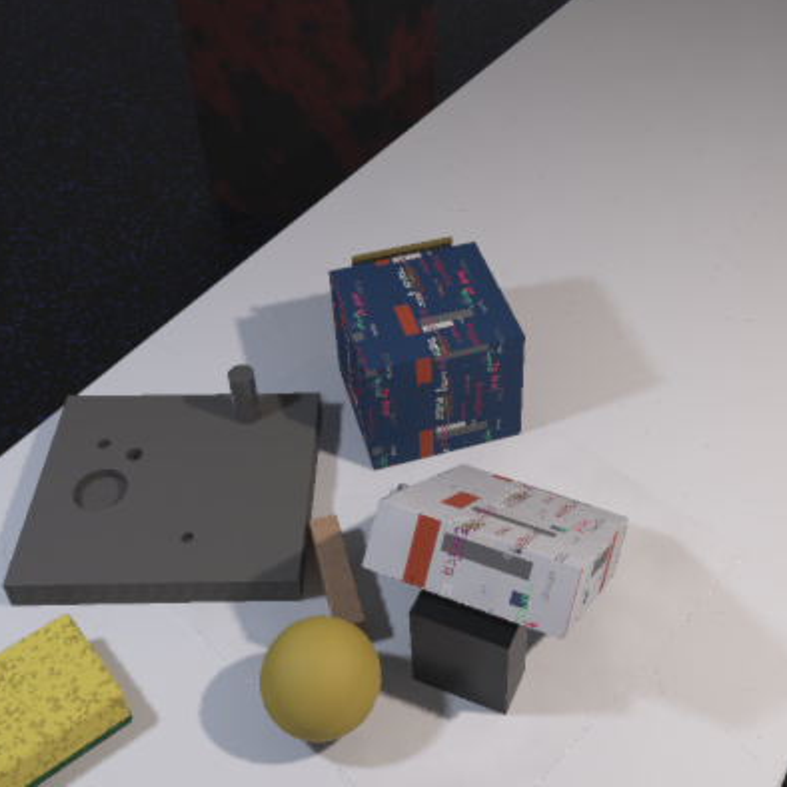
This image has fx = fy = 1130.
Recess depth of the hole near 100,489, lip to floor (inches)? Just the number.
0.3
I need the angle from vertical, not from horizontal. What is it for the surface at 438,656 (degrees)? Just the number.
0
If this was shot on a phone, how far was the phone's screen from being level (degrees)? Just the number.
44
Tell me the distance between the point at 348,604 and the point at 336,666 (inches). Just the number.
3.0
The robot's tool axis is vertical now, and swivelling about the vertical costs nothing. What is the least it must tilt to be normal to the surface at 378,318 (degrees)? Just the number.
0
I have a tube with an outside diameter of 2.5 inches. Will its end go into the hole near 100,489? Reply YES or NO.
NO.
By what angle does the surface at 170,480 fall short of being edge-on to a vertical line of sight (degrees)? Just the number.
90
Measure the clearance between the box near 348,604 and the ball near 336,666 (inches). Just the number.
0.3
